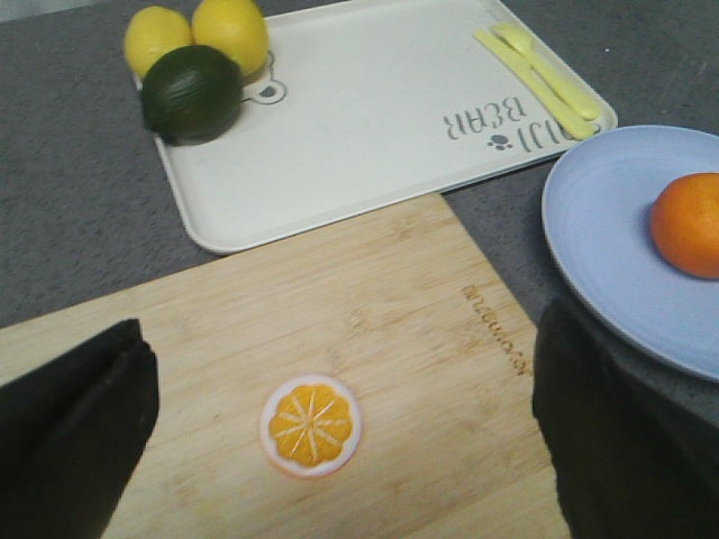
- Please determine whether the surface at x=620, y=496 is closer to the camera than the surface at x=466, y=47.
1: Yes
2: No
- 1
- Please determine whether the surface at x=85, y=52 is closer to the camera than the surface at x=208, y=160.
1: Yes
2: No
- 2
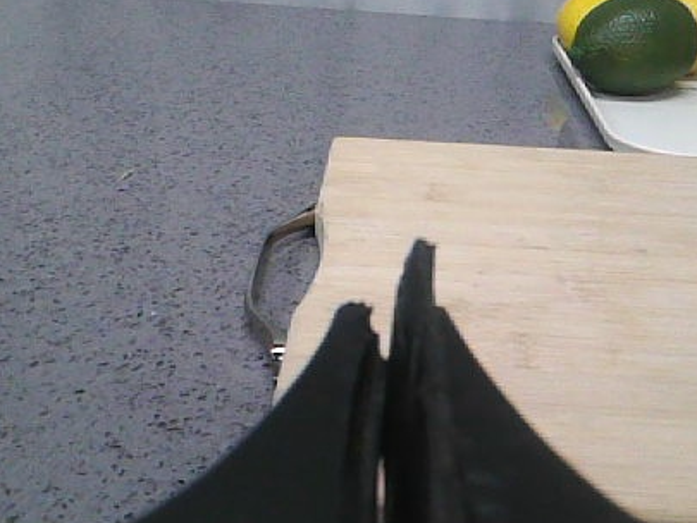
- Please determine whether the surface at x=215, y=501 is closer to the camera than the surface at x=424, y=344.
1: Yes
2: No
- 1
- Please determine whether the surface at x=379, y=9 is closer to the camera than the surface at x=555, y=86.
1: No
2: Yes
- 1
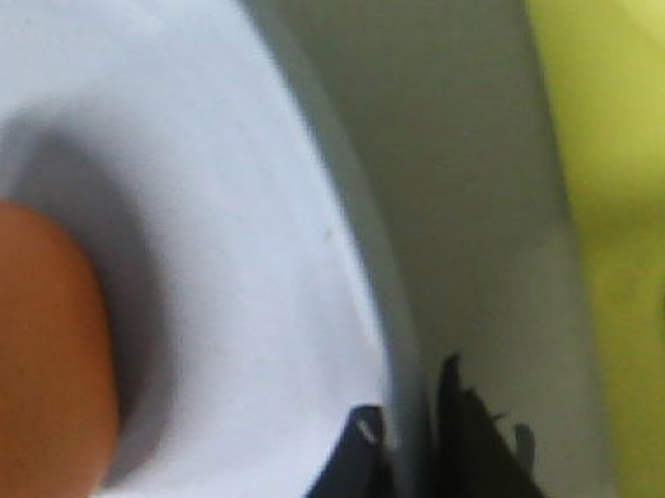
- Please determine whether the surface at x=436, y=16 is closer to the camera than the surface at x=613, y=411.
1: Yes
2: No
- 2
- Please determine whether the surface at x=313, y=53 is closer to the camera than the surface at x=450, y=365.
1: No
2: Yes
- 1
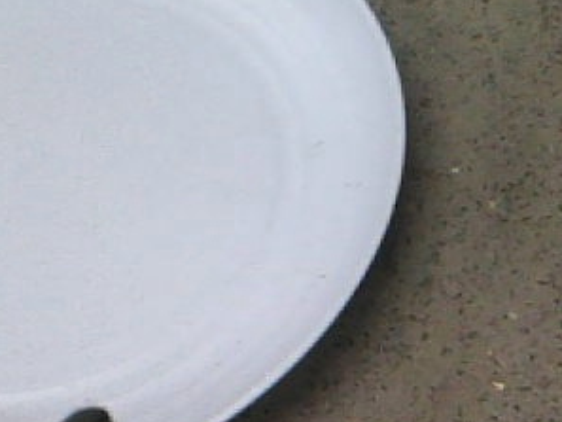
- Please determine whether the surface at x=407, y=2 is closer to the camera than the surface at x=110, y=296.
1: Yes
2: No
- 2
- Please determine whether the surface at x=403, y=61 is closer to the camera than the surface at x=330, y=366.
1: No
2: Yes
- 1
